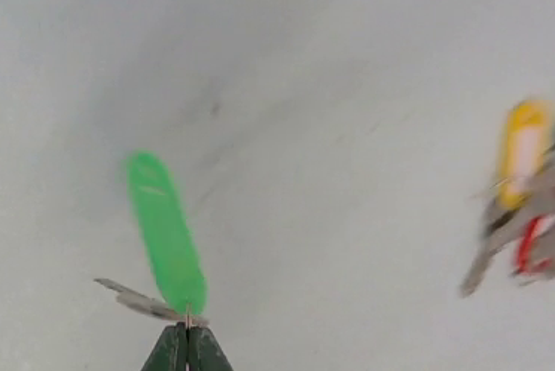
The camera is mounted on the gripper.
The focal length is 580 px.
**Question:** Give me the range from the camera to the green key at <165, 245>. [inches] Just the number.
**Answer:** 9.9

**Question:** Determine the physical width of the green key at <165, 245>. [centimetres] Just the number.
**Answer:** 1.9

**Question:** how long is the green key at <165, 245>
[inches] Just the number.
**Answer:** 3.0

